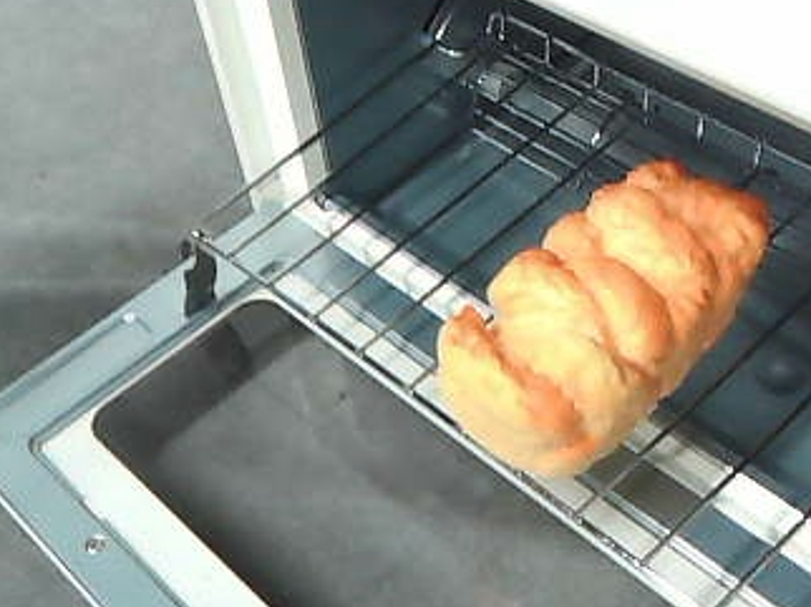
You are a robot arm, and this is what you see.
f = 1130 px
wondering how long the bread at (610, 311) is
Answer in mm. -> Estimated 109 millimetres.
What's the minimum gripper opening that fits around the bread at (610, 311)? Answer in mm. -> It's about 58 millimetres across.
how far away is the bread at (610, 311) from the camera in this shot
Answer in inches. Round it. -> Around 13 inches.
